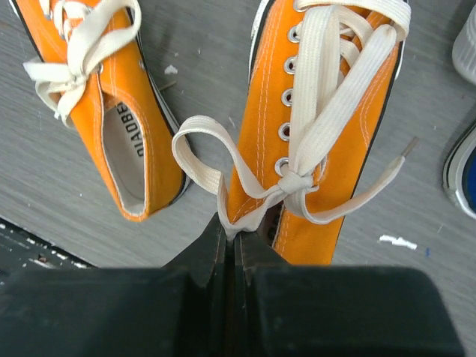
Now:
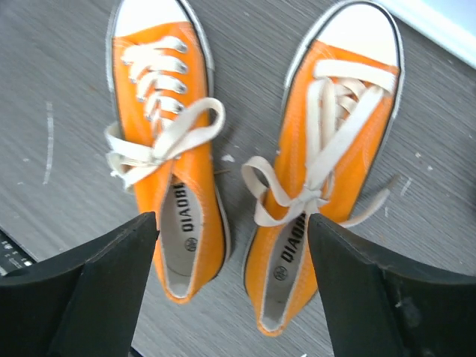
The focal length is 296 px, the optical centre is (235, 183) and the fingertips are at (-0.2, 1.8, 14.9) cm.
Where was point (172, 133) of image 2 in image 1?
[83, 40]
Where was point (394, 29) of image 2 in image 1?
out of view
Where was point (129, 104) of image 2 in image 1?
[38, 25]
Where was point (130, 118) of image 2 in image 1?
[45, 41]
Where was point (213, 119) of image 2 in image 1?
[132, 19]
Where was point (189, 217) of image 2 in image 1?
[140, 141]
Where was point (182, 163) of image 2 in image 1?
[106, 75]
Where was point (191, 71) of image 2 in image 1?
out of view
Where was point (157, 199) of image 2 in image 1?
[96, 125]
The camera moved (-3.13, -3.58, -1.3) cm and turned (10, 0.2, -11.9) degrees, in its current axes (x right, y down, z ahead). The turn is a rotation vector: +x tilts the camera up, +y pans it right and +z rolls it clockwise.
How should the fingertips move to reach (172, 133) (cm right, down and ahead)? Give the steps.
Same point in image 1: (83, 40)
Lens distortion: small
With the camera's turn undone = (83, 40) rotated by (-10, -0.2, 11.9) degrees = (118, 73)
Parallax in y = 73 - 133 = -60 px
Pixels from centre = 73 - 183 = -110 px
Depth = (focal length * move down - pixels from centre * move ahead) / parallax = (296 * (-3.58) - (-110) * (-1.3)) / (-60) = (-1059.68 - 143) / (-60) = -1202.68 / (-60) = 20.0 cm
Right of the camera = (x - centre x) * depth / focal length = (172 - 235) * 20.0 / 296 = -4.3 cm
Down from the camera = (y - centre y) * depth / focal length = (133 - 183) * 20.0 / 296 = -3.4 cm
Offset = (right, down, depth) - fingertips = (-4.3, -3.4, 20.0) - (-0.2, 1.8, 14.9) = (-4.1, -5.2, 5.1) cm
Between the fingers? no
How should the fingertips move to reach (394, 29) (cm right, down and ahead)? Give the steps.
Same point in image 1: out of view, so can't triangulate
Depth: about 21.5 cm
Right of the camera: about 11.8 cm
Down from the camera: about -11.4 cm
Offset = (right, down, depth) - fingertips = (11.8, -11.4, 21.5) - (-0.2, 1.8, 14.9) = (12.0, -13.2, 6.6) cm
Between the fingers? no
